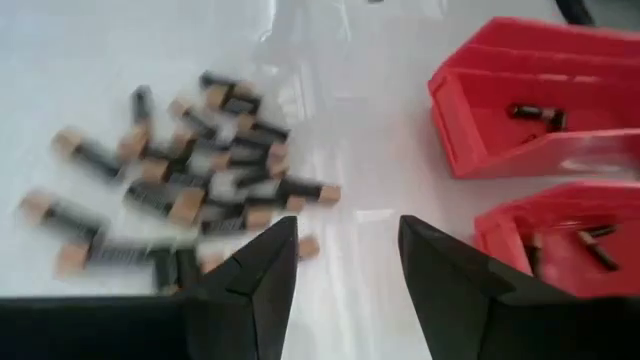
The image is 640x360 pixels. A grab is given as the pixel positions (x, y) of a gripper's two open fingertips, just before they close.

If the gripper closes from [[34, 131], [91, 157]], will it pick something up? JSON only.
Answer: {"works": false, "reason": "finger_hits_object"}

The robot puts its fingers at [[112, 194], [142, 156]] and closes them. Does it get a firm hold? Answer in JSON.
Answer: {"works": false, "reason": "slips"}

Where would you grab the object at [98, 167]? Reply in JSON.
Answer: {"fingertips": [[73, 179], [110, 139]]}

